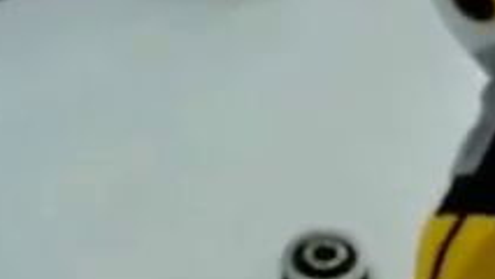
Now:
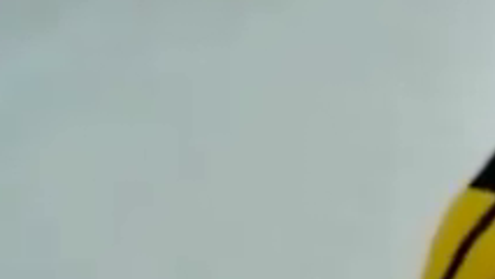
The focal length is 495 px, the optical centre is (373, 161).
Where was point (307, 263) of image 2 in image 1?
[297, 205]
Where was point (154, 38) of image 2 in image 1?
[176, 61]
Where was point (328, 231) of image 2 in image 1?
[311, 188]
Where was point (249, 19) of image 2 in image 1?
[253, 54]
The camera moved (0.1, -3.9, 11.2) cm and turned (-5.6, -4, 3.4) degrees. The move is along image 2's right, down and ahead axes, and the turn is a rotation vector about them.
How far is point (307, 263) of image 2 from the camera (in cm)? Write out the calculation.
Same point in image 1: (297, 205)
Lens distortion: small
Corrected for the turn = (297, 205) rotated by (5.6, 4, -3.4) degrees = (334, 160)
Disparity in y = 160 − 263 = -103 px
Pixels from centre = 160 − 161 = -1 px
Depth = (focal length × move down − pixels from centre × move ahead) ÷ disparity = (495 × (-3.9) − (-1) × 11.2) ÷ (-103) = (-1930.5 − (-11.2)) ÷ (-103) = -1919.3 ÷ (-103) = 18.6 cm
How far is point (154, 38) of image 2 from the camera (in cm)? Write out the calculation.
Same point in image 1: (176, 61)
Lens distortion: too large to triangulate
Depth ≈ 36.5 cm
